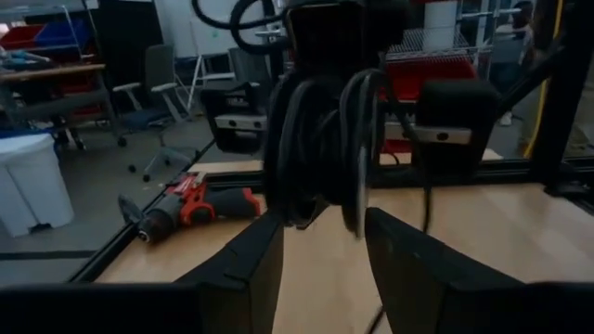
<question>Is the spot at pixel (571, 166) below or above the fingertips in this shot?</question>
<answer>The spot at pixel (571, 166) appears above the fingertips in the shot.</answer>
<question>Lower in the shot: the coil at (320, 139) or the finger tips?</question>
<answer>In the shot, the finger tips appear lower than the coil at (320, 139).</answer>
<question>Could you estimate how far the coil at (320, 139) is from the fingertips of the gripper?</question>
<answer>That's about 35 mm.</answer>
